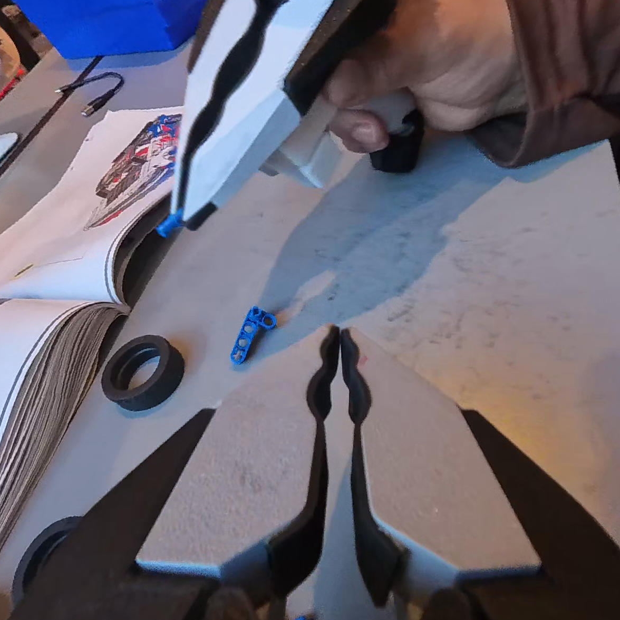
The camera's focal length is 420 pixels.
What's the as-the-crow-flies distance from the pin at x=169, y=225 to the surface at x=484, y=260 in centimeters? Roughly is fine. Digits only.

15

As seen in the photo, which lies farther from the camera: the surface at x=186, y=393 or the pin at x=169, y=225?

surface at x=186, y=393

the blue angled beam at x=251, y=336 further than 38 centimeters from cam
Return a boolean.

false

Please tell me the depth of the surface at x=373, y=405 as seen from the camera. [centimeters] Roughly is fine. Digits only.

9

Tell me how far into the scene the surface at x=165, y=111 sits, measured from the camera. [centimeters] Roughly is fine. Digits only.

48

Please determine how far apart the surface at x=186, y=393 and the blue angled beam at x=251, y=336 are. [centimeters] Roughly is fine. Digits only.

5

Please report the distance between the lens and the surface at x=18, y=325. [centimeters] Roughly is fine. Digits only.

26

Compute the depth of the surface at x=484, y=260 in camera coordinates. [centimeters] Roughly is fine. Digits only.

22

